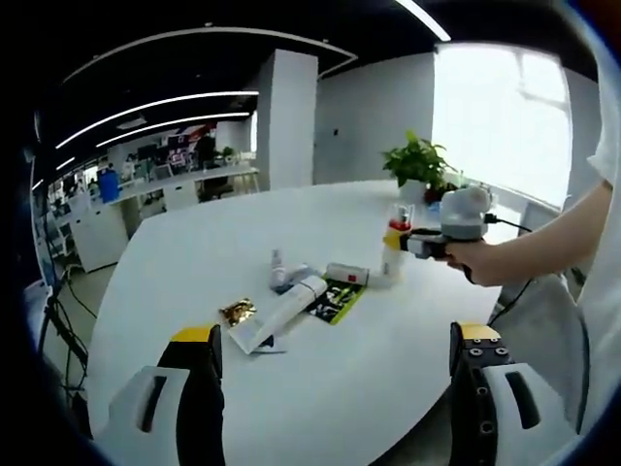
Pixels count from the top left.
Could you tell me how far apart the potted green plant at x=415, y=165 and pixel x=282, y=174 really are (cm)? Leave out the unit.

225.2

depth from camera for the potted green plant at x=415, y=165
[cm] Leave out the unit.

88.8

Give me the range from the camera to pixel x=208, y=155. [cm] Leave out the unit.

322.0

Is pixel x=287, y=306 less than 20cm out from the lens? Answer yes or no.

No

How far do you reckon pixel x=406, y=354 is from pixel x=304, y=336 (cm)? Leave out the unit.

15.7

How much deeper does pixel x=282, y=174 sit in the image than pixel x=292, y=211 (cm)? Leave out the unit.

194.6

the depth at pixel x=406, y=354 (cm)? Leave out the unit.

25.4

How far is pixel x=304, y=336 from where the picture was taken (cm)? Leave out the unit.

28.8

